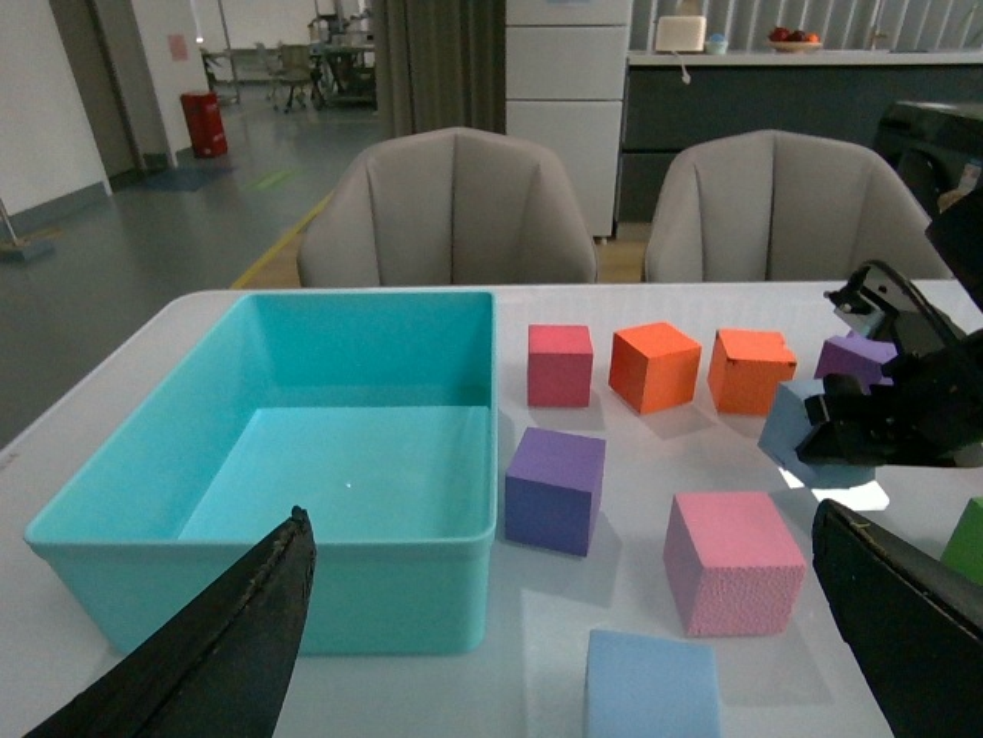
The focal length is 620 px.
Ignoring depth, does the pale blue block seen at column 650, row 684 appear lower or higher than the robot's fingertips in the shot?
Lower.
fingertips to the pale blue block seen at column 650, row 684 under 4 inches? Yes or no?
No.
